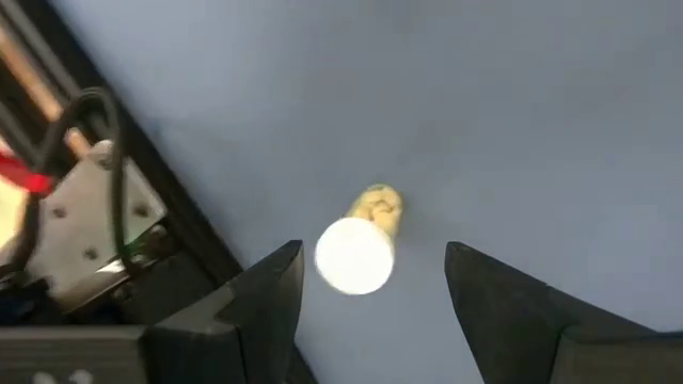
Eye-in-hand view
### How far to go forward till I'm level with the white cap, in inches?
0.2

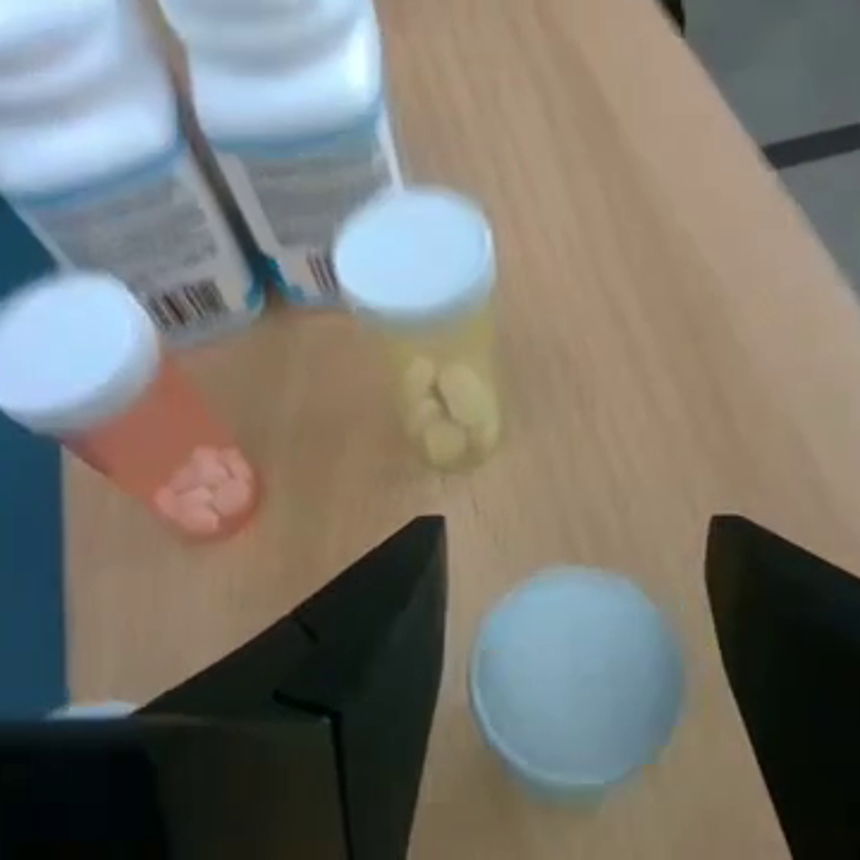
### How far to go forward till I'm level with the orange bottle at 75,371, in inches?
0.7

